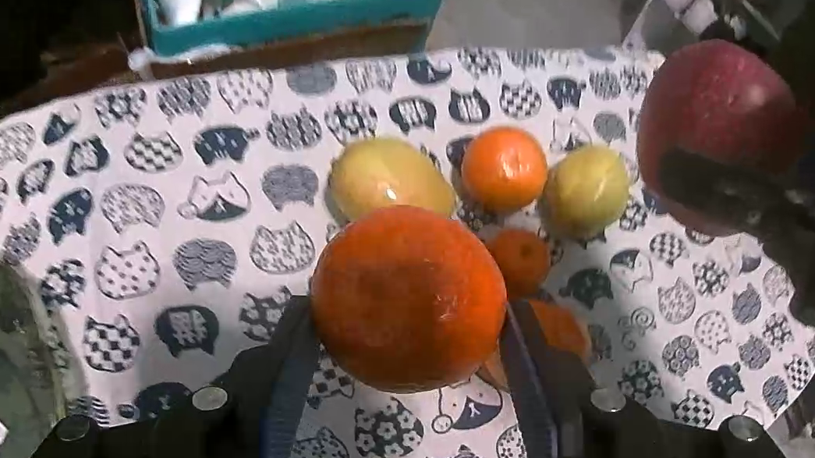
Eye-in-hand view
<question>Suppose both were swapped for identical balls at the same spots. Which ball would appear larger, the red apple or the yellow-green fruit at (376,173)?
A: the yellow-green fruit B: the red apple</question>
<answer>B</answer>
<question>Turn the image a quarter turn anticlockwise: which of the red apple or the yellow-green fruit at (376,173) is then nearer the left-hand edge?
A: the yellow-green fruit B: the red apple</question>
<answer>B</answer>
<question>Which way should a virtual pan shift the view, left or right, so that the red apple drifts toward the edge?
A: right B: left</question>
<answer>B</answer>
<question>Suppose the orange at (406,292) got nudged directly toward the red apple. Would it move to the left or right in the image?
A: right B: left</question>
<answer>A</answer>
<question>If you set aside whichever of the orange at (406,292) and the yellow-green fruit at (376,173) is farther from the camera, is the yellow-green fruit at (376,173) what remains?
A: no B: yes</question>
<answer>A</answer>
